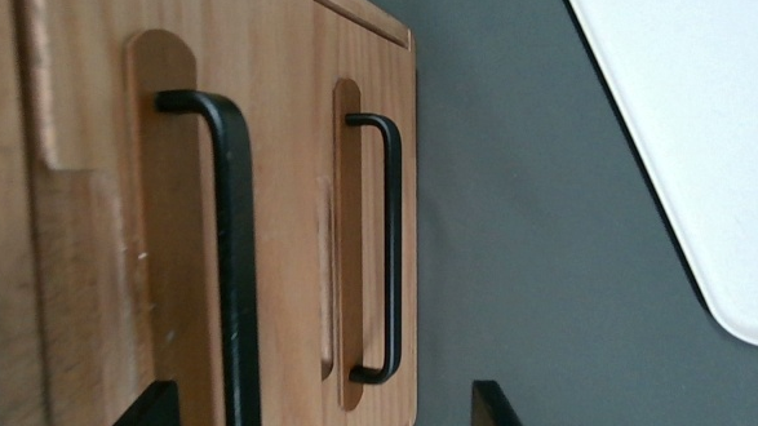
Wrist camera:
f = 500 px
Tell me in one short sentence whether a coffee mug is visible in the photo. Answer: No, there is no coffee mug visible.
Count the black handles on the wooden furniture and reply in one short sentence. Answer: There are two black handles.
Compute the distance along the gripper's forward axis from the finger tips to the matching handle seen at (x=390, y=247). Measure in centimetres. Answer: Approximately 15.6 centimeters
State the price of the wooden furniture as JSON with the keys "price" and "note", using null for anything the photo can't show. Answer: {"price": null, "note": "The price can't be determined from the photo."}
